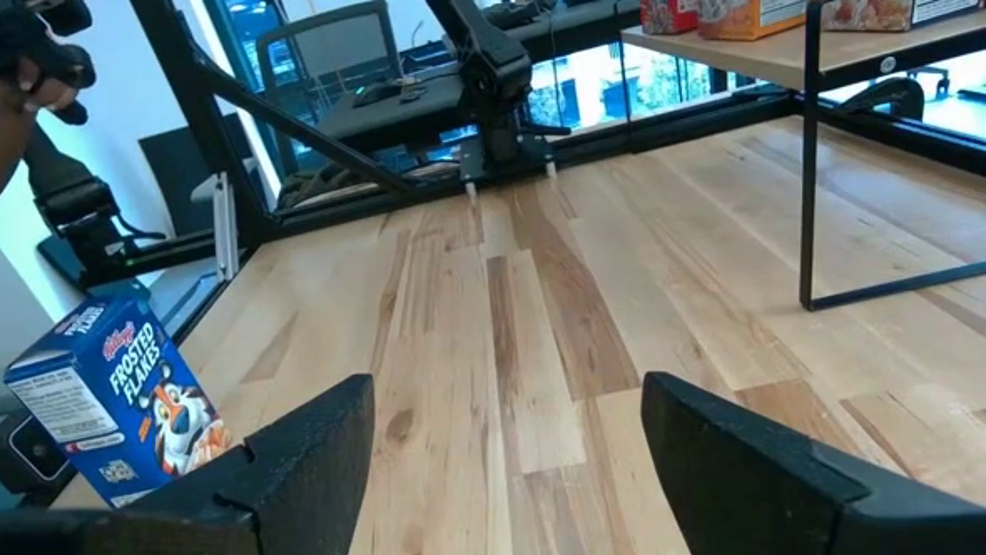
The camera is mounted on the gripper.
(1) Is the blue cereal box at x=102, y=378 leftwards compared to the claw? True or false?
Solution: true
(2) how far till the fingertips are even with the blue cereal box
I need it in cm.
Solution: about 15.4 centimeters
